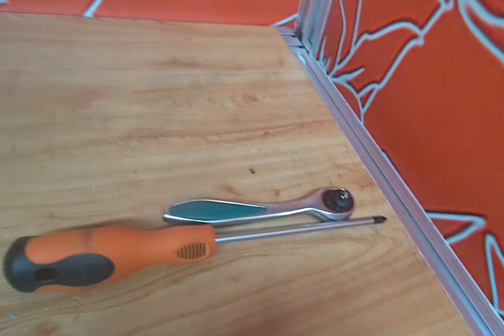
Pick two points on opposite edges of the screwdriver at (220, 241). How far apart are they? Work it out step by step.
Real span ≈ 25.9 cm
Endpoints: (4, 269), (384, 221)
Span in the image = √((384 − 4)² + (269 − 221)²) = 383 px
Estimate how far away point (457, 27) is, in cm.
30.4
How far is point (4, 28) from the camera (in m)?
0.33
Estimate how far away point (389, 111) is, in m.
0.39
